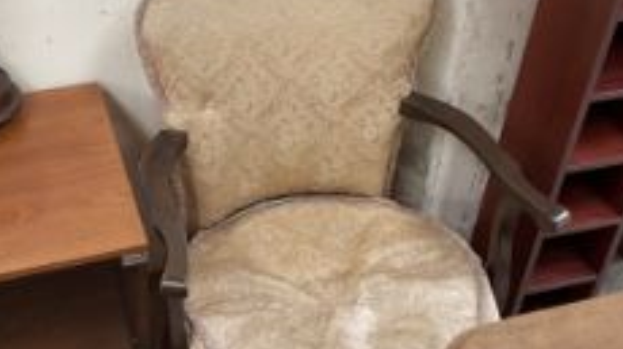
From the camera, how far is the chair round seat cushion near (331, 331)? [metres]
That's 2.12 m.
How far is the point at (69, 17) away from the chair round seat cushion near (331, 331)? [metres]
They're about 0.72 m apart.
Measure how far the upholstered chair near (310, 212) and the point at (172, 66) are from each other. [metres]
They're about 0.36 m apart.
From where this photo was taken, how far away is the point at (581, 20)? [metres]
About 2.17 m.
